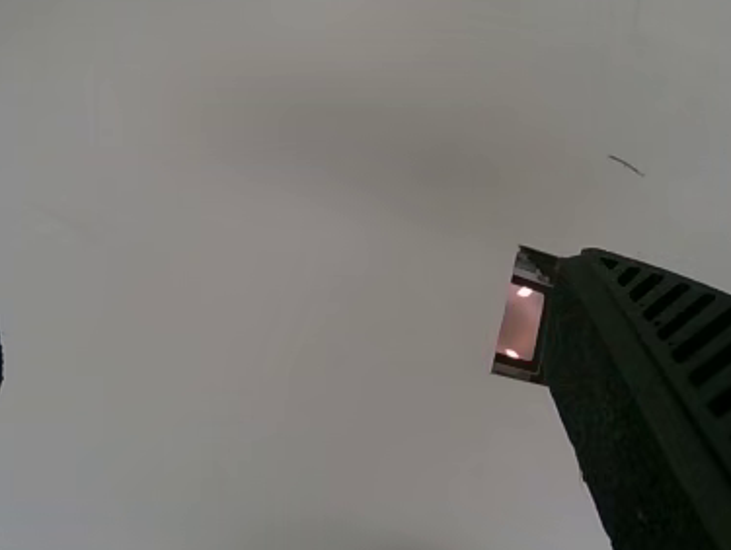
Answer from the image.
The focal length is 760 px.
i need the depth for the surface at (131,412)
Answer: 29.0 centimetres
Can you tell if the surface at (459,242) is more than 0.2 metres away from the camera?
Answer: yep
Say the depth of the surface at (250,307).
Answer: 30.7 centimetres
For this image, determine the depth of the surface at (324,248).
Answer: 31.9 centimetres
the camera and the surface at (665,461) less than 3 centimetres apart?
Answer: nope
